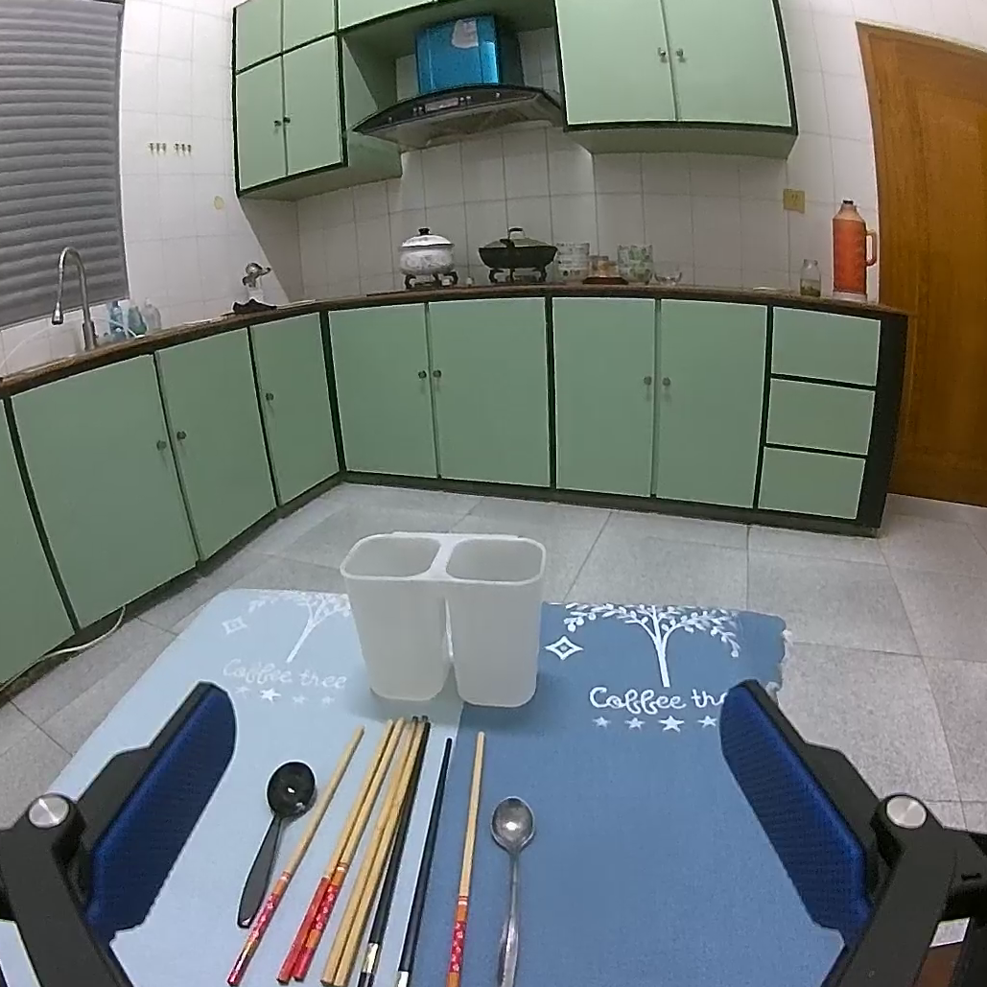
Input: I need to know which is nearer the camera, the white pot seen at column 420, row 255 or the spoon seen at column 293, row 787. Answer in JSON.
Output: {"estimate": "spoon"}
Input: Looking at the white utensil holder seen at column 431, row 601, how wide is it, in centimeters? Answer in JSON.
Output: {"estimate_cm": 14.1}
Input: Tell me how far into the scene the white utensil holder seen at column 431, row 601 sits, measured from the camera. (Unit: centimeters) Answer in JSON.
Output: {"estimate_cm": 43.0}
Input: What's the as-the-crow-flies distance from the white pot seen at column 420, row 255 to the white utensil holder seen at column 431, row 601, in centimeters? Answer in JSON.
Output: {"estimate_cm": 207.7}
